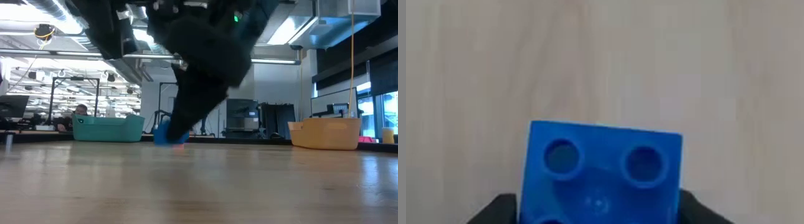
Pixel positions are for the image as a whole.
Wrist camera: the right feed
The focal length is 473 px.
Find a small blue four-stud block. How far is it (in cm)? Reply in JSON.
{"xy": [599, 204], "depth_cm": 9.2}
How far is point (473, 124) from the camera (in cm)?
13.2
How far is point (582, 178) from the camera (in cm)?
9.3
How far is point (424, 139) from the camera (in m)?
0.129
